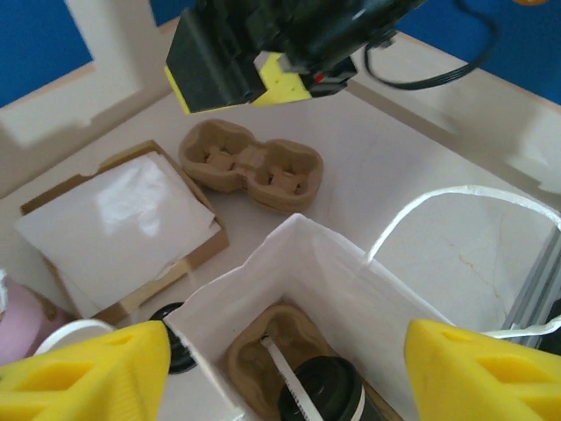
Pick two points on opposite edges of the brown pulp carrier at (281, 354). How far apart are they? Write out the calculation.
Actual span ~ 10.8 cm
Edges: (241, 394), (313, 323)
Span in the image = sqrt((313 - 241)**2 + (394 - 323)**2) = 101 px
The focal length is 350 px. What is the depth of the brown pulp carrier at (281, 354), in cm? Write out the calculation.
Depth = focal length * actual span / span in the image = 350 * 10.8 / 101 = 37.4 cm
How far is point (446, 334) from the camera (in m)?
0.08
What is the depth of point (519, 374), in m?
0.07
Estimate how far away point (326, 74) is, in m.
0.24
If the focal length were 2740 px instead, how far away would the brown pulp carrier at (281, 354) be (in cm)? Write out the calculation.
Depth = focal length * actual span / span in the image = 2740 * 10.8 / 101 = 293.0 cm
